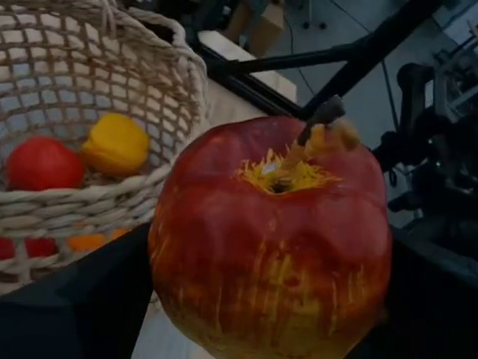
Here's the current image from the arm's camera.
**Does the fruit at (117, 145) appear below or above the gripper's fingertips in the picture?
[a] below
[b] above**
b

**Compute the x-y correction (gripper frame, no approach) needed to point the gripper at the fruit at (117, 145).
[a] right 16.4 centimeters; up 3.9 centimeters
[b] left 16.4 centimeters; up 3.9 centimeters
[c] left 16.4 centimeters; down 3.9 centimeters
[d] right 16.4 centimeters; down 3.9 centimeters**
c

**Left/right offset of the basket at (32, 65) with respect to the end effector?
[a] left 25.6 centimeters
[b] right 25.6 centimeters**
a

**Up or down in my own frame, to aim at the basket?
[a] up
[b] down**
a

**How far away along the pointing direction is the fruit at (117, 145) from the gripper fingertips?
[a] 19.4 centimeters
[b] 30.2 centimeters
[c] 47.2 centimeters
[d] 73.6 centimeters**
b

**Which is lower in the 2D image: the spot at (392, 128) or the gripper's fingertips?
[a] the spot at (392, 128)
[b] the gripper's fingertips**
b

